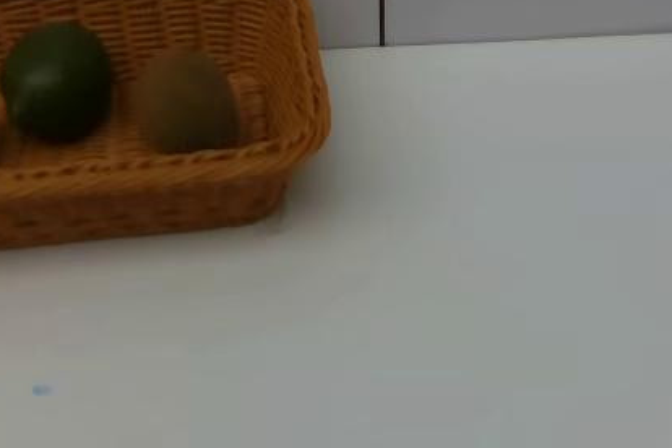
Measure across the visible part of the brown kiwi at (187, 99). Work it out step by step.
True size ≈ 5.2 cm
Edges: (137, 106), (231, 94)
Size in pixels = √((231 - 137)² + (106 - 94)²) = 95 px
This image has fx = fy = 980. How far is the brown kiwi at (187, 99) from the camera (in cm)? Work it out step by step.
Depth = focal length · true size / size in pixels = 980 · 5.2 / 95 = 53.6 cm
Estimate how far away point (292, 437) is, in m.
0.460
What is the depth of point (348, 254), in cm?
54.6
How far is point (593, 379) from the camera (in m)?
0.483
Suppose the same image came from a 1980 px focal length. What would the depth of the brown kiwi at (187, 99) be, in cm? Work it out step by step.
Depth = focal length · true size / size in pixels = 1980 · 5.2 / 95 = 108.4 cm
